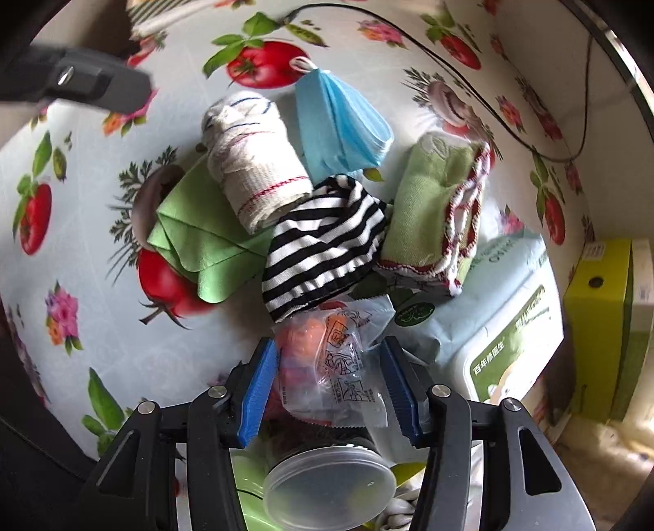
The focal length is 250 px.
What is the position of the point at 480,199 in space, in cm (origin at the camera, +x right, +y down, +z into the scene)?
(9.4, -4.7, 12.7)

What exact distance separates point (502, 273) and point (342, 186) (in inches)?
4.10

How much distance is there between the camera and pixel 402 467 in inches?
5.25

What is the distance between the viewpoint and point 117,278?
0.124m

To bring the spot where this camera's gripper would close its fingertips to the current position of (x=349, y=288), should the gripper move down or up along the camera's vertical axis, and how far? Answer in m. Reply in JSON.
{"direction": "up", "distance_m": 0.030}

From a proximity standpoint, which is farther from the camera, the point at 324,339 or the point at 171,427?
the point at 324,339

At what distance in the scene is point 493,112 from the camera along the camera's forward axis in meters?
0.190

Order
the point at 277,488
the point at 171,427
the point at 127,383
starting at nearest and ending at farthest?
the point at 171,427
the point at 277,488
the point at 127,383

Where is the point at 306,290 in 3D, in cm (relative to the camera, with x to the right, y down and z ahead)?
(-1.0, 0.6, 12.2)

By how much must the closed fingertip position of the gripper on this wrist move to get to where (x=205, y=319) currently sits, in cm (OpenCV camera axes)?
(-7.3, -1.1, 0.7)

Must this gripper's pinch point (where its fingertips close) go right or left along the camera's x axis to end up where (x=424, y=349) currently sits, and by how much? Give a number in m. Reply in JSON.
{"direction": "right", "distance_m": 0.045}

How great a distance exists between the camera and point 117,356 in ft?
0.402

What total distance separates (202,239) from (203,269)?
0.67 inches

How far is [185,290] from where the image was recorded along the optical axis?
134 mm

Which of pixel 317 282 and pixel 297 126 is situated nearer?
pixel 317 282

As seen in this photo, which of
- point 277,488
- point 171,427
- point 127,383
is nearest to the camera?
point 171,427

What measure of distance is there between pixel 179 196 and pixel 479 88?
320 mm

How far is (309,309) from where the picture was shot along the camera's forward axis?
0.416 feet

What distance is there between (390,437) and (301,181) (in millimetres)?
150

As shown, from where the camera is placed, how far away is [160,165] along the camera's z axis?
0.428ft

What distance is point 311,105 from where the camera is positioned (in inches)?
5.17

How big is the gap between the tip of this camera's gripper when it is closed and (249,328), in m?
0.049

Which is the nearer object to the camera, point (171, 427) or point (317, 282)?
point (171, 427)

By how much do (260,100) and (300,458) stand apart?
7.03 inches

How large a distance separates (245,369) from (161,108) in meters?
0.193

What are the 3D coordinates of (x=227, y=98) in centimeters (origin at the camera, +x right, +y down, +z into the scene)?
(-5.3, -9.5, 10.1)

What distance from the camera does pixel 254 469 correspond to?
0.389ft
